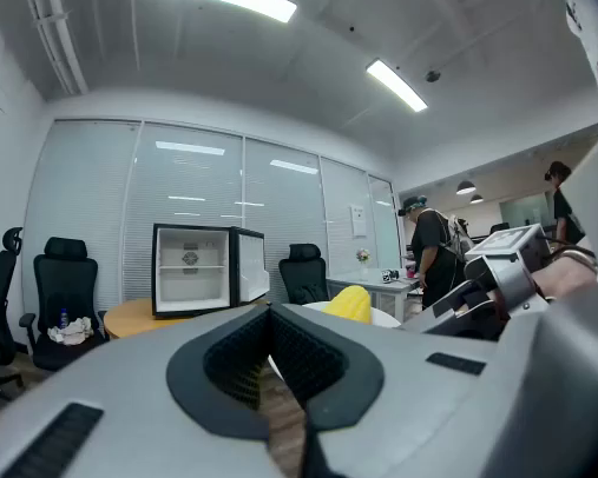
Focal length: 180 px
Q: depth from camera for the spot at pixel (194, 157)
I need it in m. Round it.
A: 1.40 m
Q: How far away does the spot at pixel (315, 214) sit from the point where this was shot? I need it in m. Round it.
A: 2.14 m
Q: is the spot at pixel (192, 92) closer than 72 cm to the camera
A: No
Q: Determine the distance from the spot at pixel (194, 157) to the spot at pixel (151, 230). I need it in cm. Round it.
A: 80 cm
